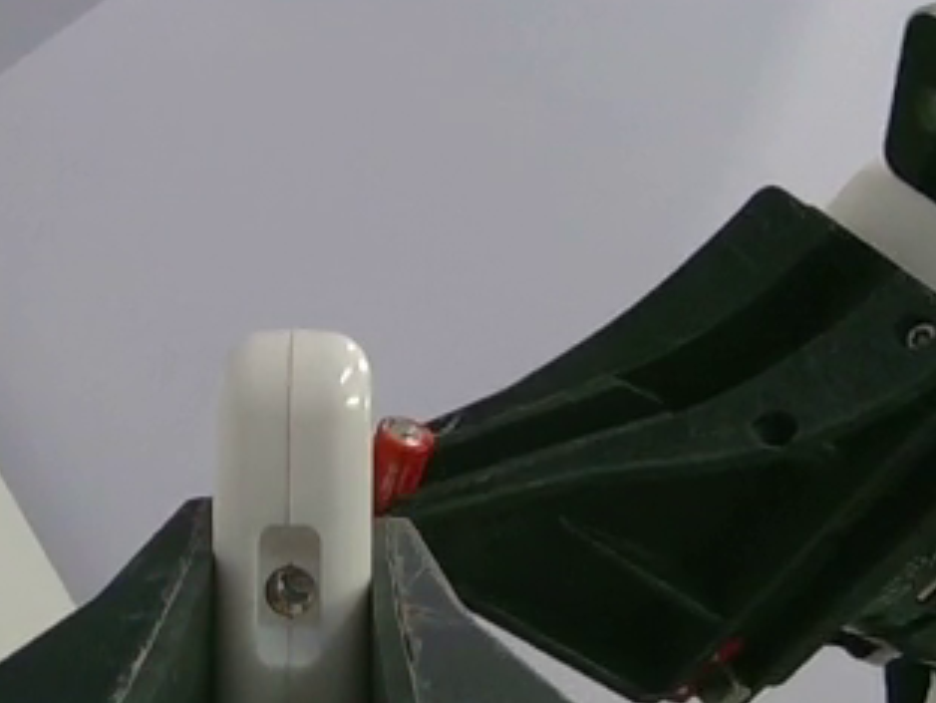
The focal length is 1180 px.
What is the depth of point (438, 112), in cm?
91.3
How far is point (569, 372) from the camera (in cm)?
24.0
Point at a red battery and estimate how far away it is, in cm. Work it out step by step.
Pixel: (399, 453)
Endpoints: (405, 420), (405, 495)
Apparent size = 495 − 420 = 75 px
Actual size ≈ 1.4 cm
Depth = focal length × actual size / apparent size = 1180 × 1.4 / 75 = 22.0 cm
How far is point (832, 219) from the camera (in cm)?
24.4
